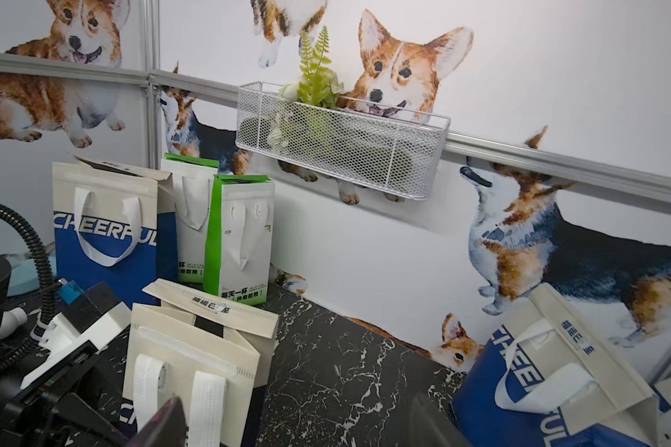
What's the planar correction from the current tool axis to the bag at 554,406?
0.298 m right, 0.250 m down
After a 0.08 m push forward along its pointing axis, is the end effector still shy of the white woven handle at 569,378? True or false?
true
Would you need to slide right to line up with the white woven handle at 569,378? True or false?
true
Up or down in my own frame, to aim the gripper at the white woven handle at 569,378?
down
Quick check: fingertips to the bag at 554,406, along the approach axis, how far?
0.188 m
